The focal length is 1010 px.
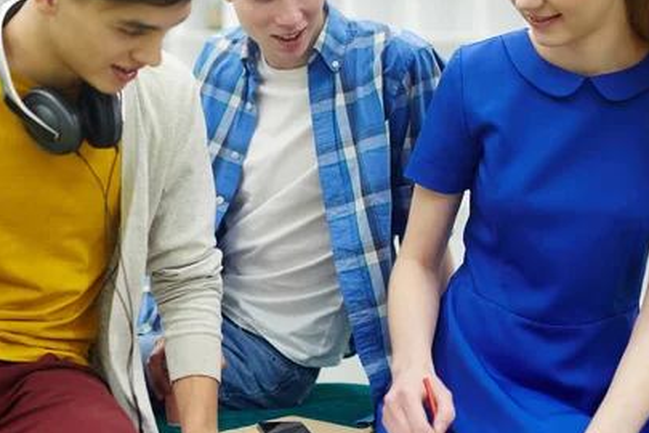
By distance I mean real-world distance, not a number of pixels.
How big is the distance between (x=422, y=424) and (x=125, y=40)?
555mm

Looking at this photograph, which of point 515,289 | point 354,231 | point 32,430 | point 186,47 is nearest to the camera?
point 32,430

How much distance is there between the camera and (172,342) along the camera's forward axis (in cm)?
131

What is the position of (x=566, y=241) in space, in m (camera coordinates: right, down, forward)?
(0.29, 0.03, 1.25)

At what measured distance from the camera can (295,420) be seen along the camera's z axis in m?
1.51

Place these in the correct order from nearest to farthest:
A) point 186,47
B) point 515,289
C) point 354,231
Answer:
1. point 515,289
2. point 354,231
3. point 186,47

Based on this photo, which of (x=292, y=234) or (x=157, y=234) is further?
(x=292, y=234)

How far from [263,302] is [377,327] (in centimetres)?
20

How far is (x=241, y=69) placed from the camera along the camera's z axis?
1.71 metres

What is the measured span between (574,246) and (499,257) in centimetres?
11

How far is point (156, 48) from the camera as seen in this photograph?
1.12 metres

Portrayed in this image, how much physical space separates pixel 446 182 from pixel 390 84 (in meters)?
0.32

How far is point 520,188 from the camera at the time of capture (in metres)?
1.27

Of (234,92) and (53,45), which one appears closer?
(53,45)

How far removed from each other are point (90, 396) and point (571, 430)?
22.1 inches

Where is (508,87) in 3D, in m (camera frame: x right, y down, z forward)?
(0.23, -0.16, 1.30)

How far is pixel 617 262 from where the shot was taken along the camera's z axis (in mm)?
1250

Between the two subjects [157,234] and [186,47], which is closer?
[157,234]

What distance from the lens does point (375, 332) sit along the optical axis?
1577 mm

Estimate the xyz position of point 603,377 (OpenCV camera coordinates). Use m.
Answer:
(0.34, 0.20, 1.28)

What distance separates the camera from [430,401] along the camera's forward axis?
4.05 feet

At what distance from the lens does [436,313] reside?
140 cm

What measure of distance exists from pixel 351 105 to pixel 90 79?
22.9 inches
